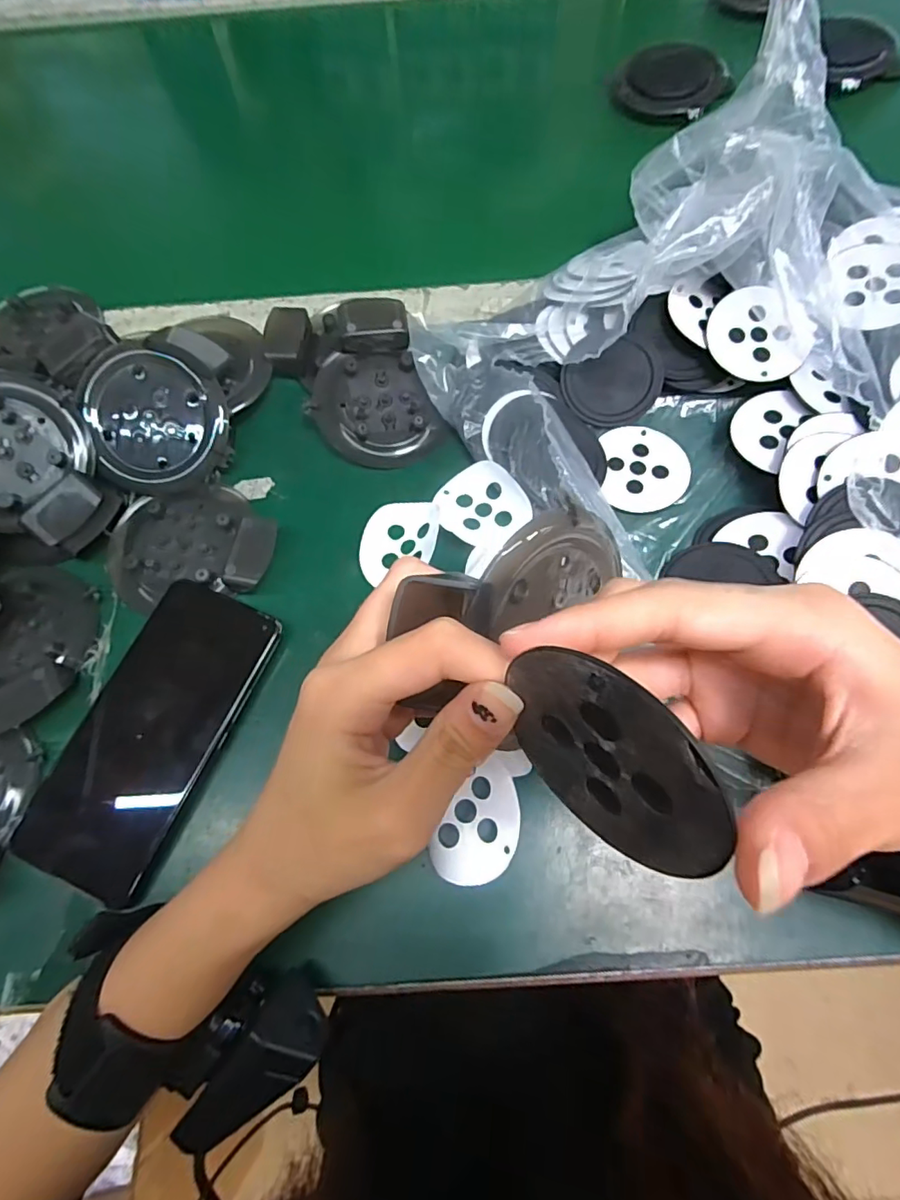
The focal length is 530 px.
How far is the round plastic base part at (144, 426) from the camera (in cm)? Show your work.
Edge pixels: (149, 339), (149, 494)
Physical size across the line of sight ≈ 9.4 cm
Apparent size = 494 - 339 = 155 px
Distance from the camera = focal length · physical size / apparent size = 530 · 9.4 / 155 = 32.1 cm
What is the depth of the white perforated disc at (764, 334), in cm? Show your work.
Edge pixels: (705, 334), (810, 334)
Physical size across the line of sight ≈ 6.5 cm
Apparent size = 810 - 705 = 105 px
Distance from the camera = focal length · physical size / apparent size = 530 · 6.5 / 105 = 32.8 cm
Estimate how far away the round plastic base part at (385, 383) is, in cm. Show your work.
Edge pixels: (374, 297), (374, 469)
Physical size across the line of sight ≈ 10.9 cm
Apparent size = 469 - 297 = 172 px
Distance from the camera = focal length · physical size / apparent size = 530 · 10.9 / 172 = 33.6 cm
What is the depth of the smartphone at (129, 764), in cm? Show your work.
Edge pixels: (227, 593), (65, 883)
Physical size across the line of sight ≈ 17.5 cm
Apparent size = √((227 - 65)² + (883 - 593)²) = 332 px
Distance from the camera = focal length · physical size / apparent size = 530 · 17.5 / 332 = 27.9 cm
